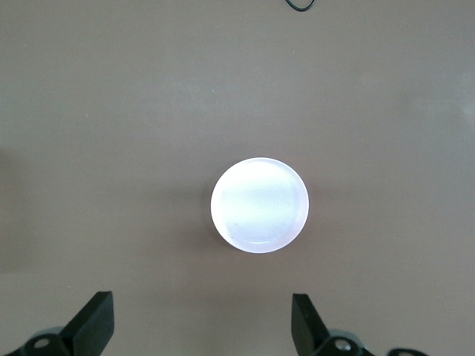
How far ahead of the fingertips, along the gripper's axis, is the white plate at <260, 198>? 43 centimeters
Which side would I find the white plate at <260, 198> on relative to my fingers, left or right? Right
